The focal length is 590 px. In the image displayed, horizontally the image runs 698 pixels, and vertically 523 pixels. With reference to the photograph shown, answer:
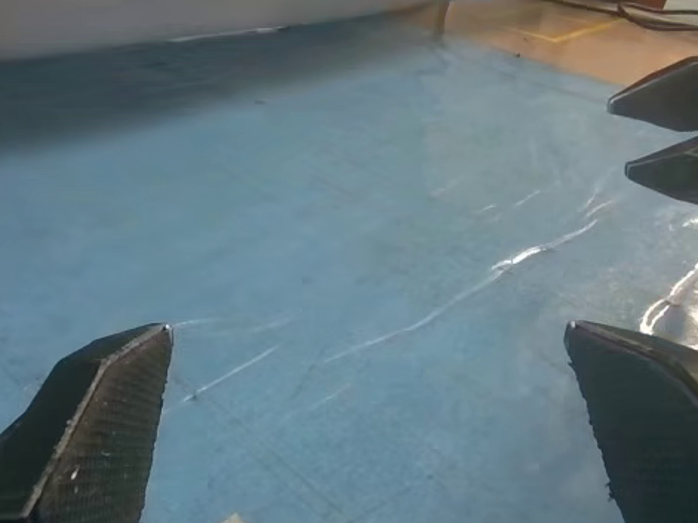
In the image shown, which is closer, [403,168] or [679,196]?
[679,196]

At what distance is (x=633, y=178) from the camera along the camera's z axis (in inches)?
7.90

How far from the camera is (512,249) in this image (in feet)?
1.01

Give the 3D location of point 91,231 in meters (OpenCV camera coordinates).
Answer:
(-0.127, -0.014, 0.280)

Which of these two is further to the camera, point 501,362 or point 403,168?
point 403,168

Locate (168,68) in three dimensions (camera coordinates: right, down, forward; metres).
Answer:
(-0.159, -0.169, 0.510)

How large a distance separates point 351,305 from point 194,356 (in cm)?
7.2

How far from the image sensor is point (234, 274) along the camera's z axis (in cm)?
26.2

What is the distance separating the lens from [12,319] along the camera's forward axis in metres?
0.22

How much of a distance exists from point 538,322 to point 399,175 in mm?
149

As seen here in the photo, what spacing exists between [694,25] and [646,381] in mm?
957

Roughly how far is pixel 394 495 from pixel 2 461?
136mm

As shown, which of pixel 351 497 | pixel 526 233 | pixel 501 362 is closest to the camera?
pixel 351 497

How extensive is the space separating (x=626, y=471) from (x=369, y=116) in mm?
398

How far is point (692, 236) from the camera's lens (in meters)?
0.34

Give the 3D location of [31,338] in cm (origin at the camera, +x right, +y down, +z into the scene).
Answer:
(-12.2, 3.0, 21.5)

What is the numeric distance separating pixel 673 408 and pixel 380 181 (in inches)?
11.72

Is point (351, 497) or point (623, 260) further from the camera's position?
point (623, 260)

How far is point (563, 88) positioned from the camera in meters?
0.58

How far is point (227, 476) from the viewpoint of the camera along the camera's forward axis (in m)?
0.17

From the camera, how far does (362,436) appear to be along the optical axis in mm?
194

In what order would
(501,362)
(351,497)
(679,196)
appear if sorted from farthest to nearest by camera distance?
(501,362) > (679,196) > (351,497)

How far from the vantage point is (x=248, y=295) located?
0.820 feet
